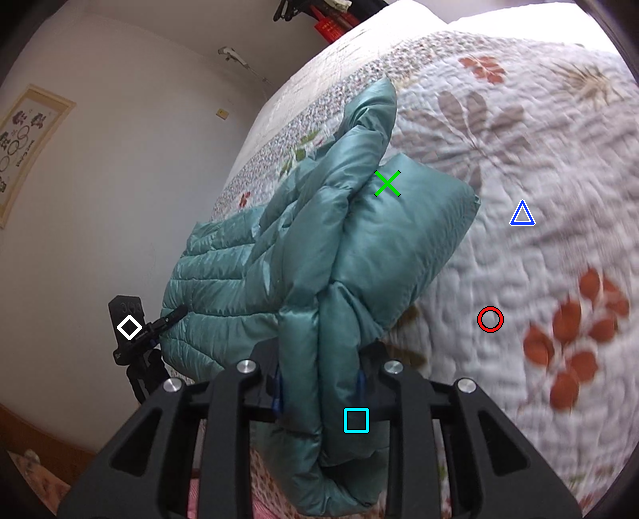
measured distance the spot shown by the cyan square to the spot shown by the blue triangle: 0.169m
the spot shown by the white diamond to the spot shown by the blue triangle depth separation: 0.191m
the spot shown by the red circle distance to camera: 0.129m
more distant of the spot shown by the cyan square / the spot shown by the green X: The spot shown by the green X
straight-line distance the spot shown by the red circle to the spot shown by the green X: 0.108m
